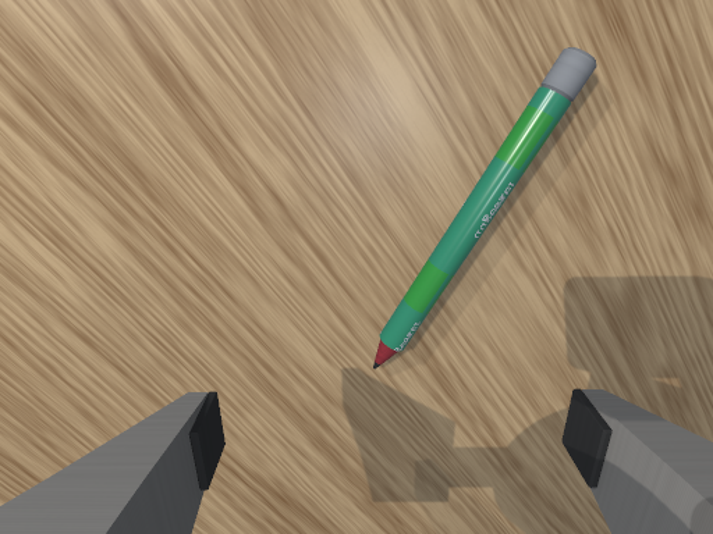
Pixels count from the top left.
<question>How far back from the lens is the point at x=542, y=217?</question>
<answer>I'd estimate 14.6 centimeters.</answer>
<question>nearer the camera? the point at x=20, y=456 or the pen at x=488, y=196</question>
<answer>the pen at x=488, y=196</answer>
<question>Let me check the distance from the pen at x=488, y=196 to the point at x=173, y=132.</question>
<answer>That's roughly 10.1 centimeters.</answer>
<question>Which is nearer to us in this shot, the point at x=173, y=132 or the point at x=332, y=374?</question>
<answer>The closer one is the point at x=173, y=132.</answer>
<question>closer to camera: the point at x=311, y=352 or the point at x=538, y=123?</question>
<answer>The point at x=538, y=123 is nearer.</answer>
